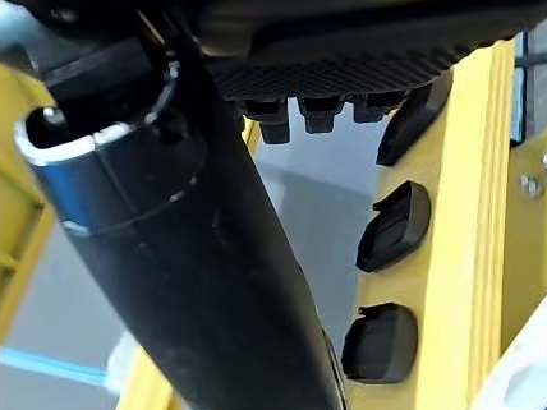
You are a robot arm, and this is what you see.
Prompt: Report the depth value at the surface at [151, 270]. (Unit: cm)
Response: 5.2 centimeters

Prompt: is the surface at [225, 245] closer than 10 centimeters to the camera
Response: Yes

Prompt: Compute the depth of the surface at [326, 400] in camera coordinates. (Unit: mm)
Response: 73 millimeters

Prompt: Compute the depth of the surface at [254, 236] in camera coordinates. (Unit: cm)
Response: 5.6 centimeters

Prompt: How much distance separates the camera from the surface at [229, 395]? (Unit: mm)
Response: 63 millimeters

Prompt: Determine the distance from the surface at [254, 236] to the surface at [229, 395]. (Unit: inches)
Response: 1.1 inches

